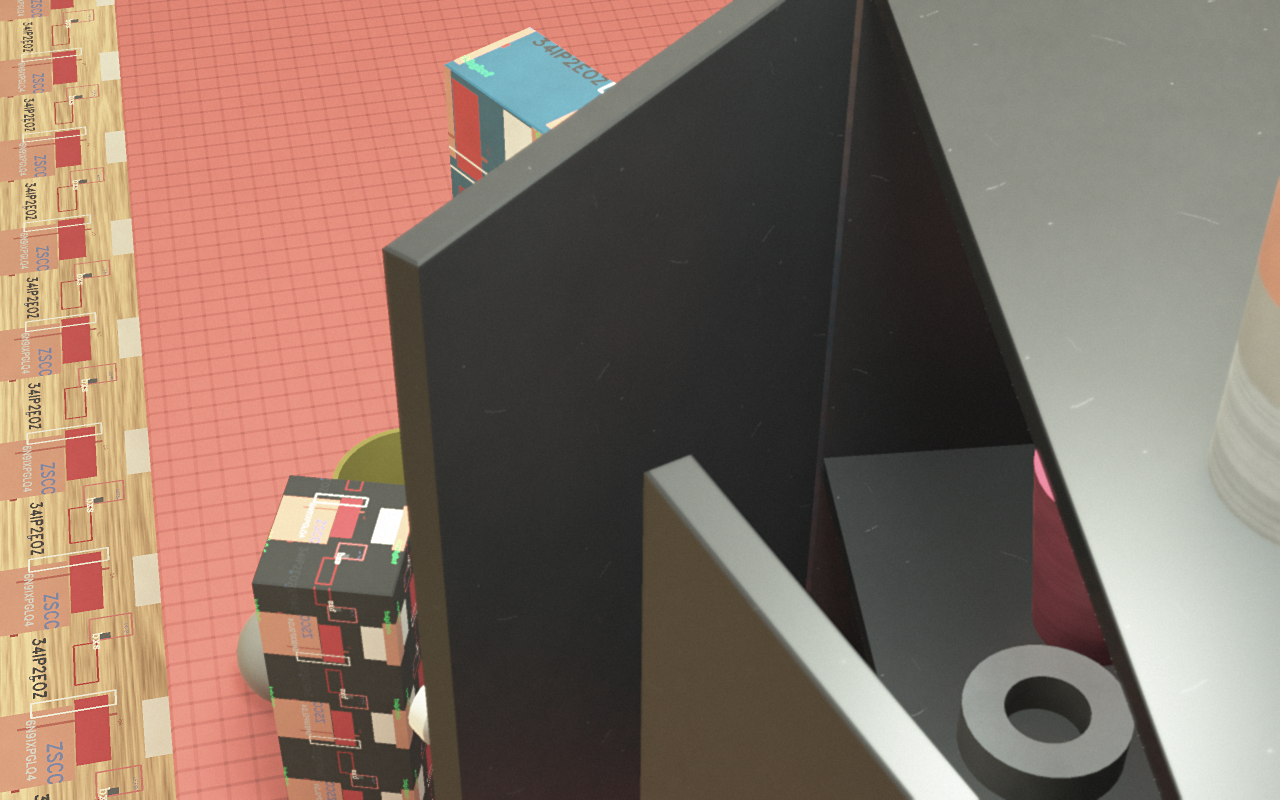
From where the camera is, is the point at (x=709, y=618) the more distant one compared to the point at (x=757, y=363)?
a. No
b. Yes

a

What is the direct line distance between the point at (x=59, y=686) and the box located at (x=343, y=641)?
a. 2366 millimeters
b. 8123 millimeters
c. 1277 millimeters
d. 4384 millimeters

c

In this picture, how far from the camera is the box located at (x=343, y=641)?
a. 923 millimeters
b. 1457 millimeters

a

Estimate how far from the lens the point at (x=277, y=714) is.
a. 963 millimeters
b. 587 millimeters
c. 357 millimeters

a

